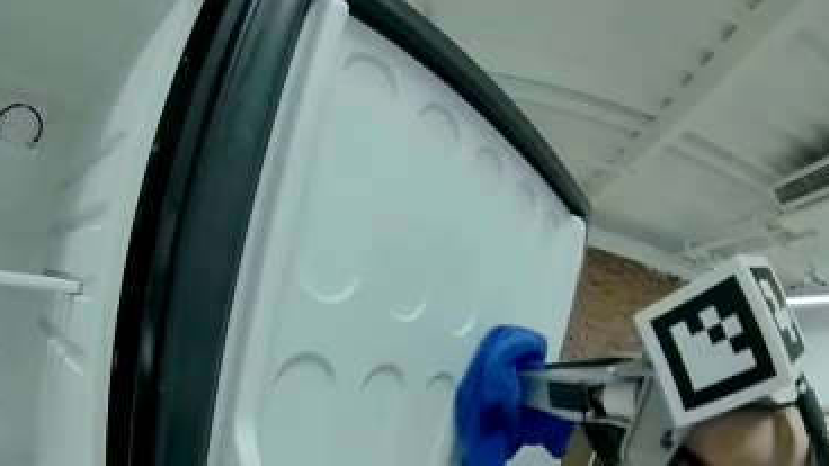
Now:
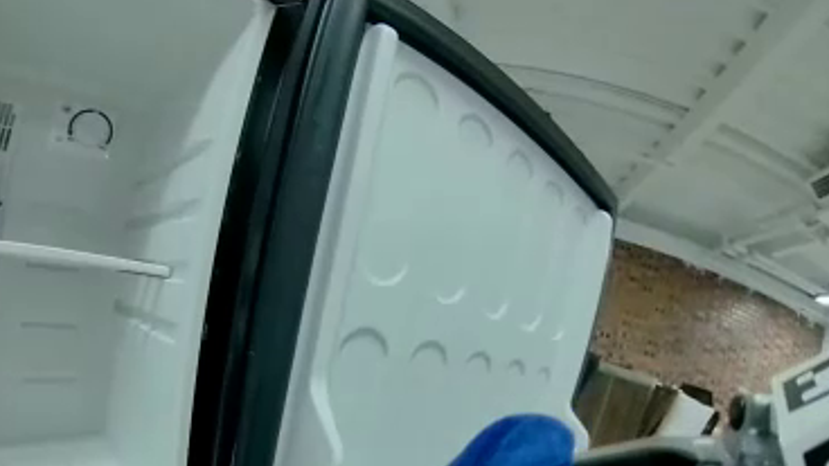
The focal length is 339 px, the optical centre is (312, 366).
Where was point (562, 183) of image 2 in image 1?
[533, 184]
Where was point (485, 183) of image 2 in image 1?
[449, 183]
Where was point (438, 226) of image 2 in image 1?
[393, 231]
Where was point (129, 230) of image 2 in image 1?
[52, 237]
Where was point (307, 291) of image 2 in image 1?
[229, 311]
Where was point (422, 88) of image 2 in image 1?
[378, 72]
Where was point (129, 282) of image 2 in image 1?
[47, 297]
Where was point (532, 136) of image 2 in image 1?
[502, 133]
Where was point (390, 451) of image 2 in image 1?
out of view
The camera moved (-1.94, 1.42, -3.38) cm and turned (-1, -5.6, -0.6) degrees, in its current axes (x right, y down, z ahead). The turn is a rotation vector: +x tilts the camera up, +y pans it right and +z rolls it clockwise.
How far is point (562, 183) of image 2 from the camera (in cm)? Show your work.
In image 1: (533, 184)
Lens distortion: too large to triangulate
Depth ≈ 27.0 cm
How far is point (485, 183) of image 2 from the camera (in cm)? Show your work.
In image 1: (449, 183)
Lens distortion: too large to triangulate
Depth ≈ 23.2 cm
